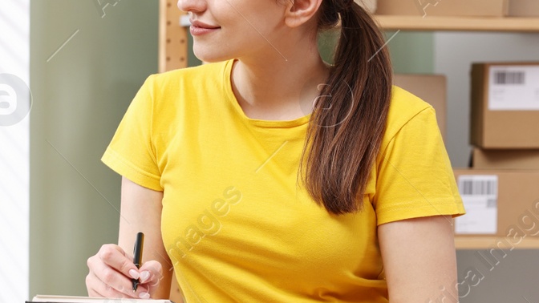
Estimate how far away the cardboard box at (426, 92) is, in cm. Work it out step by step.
Endpoints: (444, 74), (444, 142)
Actual span ≈ 14.6 cm
Apparent span = 142 - 74 = 68 px
Focal length ≈ 1140 px
Distance from the camera = focal length · actual span / apparent span = 1140 · 14.6 / 68 = 244.8 cm
